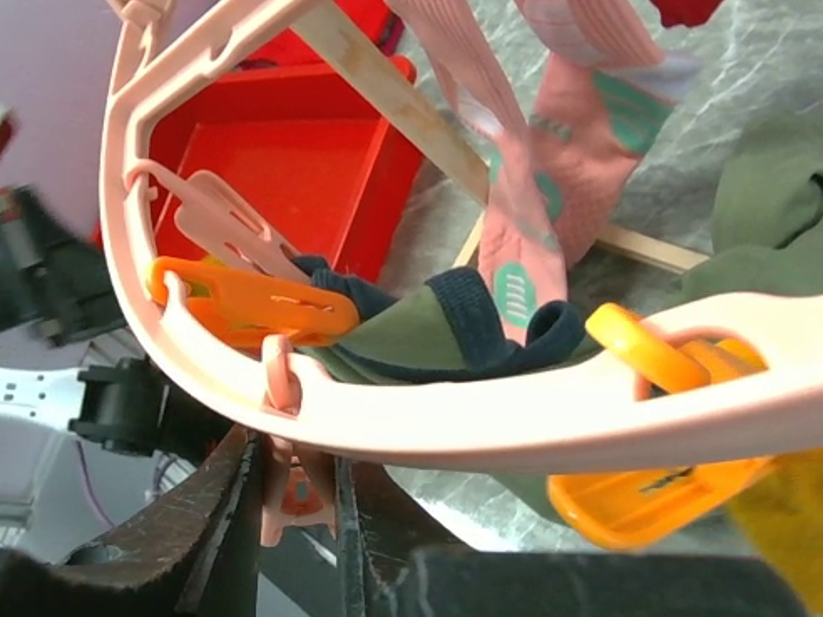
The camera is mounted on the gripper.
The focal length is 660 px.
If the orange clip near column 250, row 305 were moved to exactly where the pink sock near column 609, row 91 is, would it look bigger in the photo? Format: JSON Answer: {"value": "no"}
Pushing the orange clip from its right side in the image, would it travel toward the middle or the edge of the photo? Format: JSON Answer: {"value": "the edge"}
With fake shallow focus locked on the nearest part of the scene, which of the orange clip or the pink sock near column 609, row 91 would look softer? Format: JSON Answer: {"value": "the pink sock"}
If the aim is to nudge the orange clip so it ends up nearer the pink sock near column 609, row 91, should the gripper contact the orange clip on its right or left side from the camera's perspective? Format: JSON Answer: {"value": "left"}
